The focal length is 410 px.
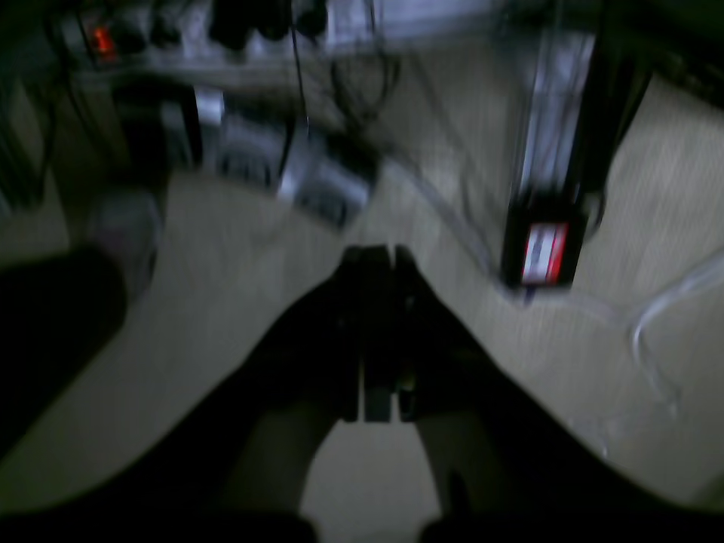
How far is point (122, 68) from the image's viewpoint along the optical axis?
1.613ft

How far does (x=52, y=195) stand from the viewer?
25.55 inches

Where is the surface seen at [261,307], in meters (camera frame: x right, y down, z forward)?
(-0.181, 0.065, 0.744)

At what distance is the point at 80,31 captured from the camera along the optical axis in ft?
1.53

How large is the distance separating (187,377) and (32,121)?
0.53 metres

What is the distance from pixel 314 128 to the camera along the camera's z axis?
567 millimetres

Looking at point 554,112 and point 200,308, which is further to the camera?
point 200,308

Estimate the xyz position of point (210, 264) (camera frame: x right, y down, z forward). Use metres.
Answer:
(-0.257, -0.012, 0.705)

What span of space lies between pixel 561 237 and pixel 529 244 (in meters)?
0.04

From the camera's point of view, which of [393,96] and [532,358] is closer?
[393,96]

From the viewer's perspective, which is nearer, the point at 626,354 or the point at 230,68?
the point at 230,68

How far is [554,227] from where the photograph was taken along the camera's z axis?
0.55 m

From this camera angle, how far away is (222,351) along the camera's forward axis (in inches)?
31.95

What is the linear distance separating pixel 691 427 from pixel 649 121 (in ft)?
2.29

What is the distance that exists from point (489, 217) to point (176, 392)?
73.9 cm

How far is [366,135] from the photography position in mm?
575

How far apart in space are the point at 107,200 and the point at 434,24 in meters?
0.52

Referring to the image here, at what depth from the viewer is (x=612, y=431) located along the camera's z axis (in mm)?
887

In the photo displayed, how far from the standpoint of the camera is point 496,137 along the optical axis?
1.825 feet

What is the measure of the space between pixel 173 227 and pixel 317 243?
23.6cm

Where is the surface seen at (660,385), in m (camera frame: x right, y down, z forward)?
(0.603, 0.231, 0.807)
